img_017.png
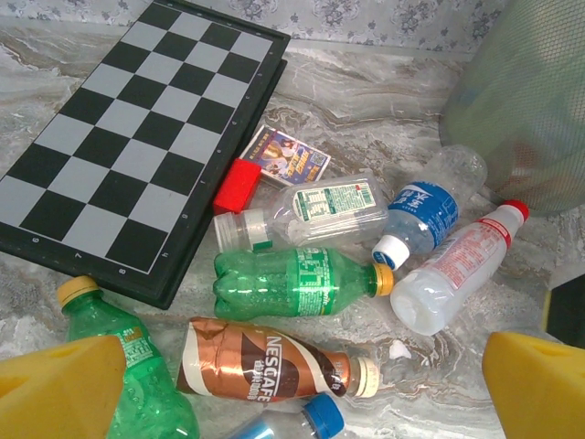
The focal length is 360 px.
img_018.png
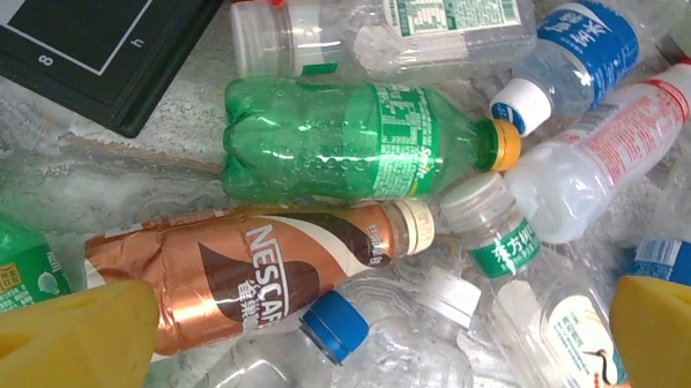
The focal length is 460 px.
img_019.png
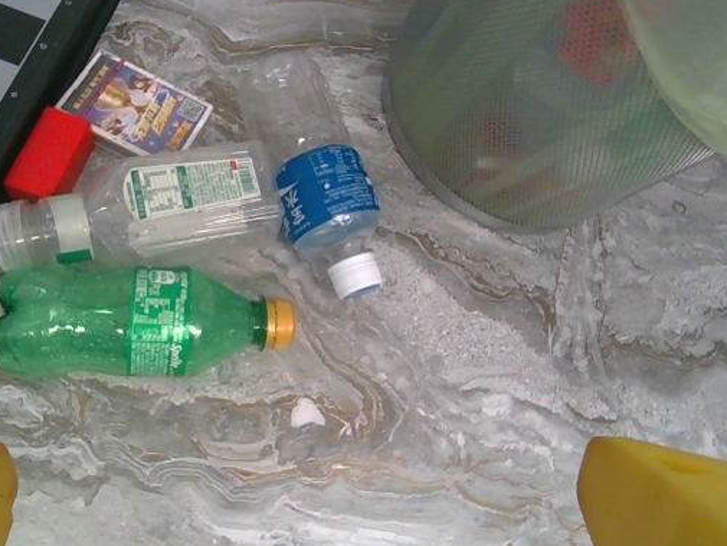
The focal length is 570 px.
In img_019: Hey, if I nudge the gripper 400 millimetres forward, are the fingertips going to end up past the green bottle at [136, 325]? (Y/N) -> Y
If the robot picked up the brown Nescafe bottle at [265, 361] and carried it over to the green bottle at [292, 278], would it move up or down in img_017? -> up
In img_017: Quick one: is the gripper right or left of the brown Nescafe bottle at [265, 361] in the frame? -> right
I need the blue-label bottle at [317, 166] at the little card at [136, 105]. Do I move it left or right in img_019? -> left
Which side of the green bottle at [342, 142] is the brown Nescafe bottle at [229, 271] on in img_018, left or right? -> left
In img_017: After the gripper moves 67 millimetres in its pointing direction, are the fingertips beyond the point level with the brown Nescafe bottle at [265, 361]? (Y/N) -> N
